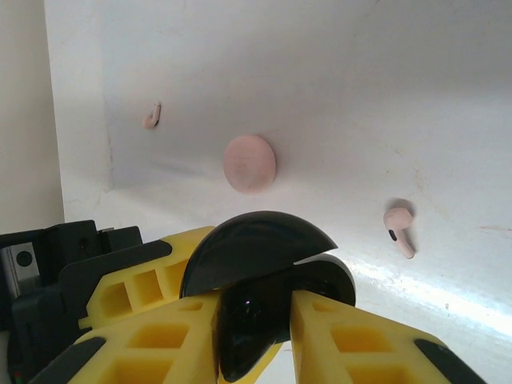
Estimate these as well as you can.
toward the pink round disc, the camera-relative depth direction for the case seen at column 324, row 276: farther
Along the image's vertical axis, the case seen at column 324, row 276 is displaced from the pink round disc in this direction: down.
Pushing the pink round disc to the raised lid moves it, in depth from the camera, closer
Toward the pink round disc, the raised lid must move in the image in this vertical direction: up.
